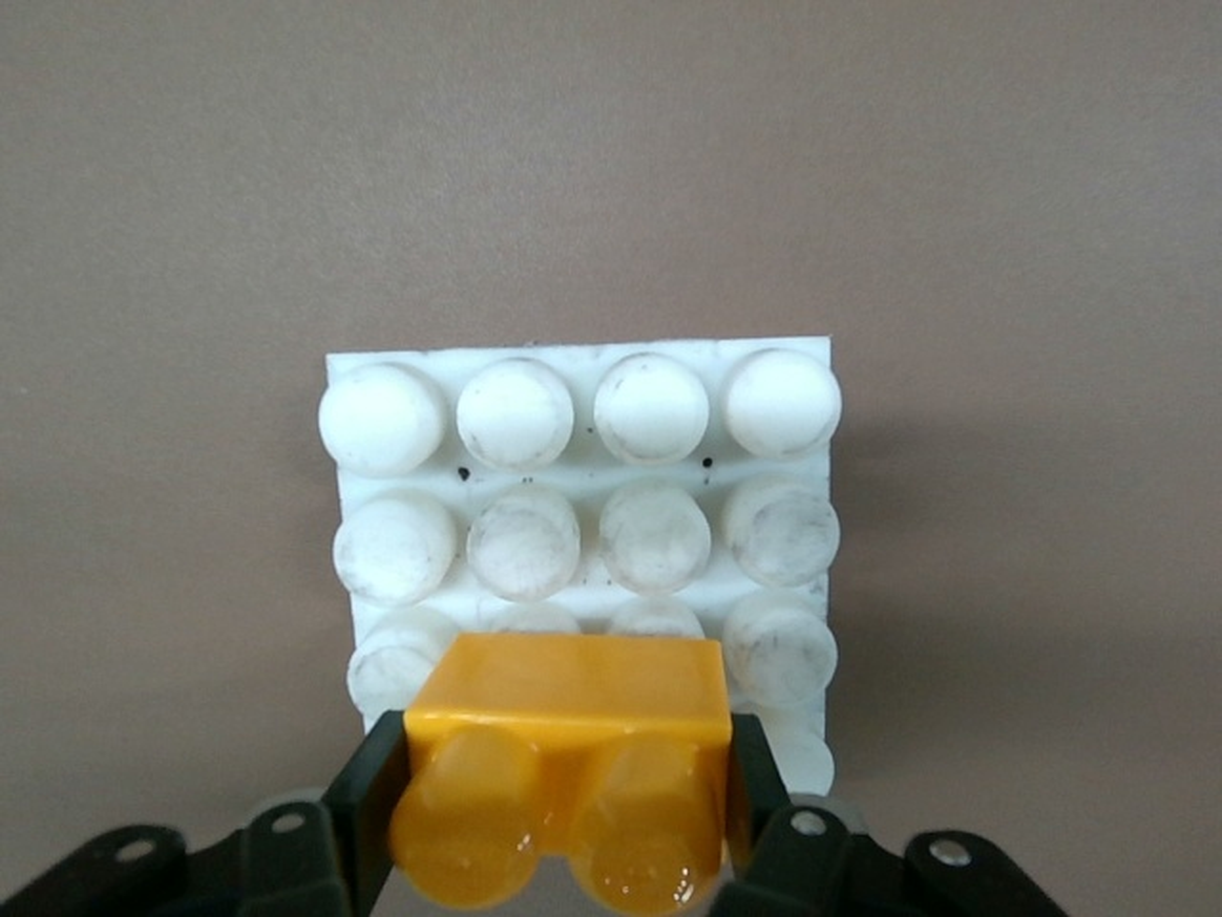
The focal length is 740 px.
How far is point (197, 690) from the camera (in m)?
0.203
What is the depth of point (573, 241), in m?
0.189
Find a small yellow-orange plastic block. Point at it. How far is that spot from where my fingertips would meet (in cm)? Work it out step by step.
Where the fingertips would meet: pixel (570, 746), depth ≈ 16.4 cm
Small yellow-orange plastic block: pixel (564, 789), depth ≈ 13.6 cm
Ahead = object depth - fingertip depth = 13.6 - 16.4 = -2.8 cm
Right of the fingertips ≈ 0.1 cm
Down from the fingertips ≈ -0.3 cm
Distance = √(ahead² + right² + down²) = √((-2.8)² + 0.1² + (-0.3)²) = 2.8 cm
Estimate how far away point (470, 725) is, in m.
0.137
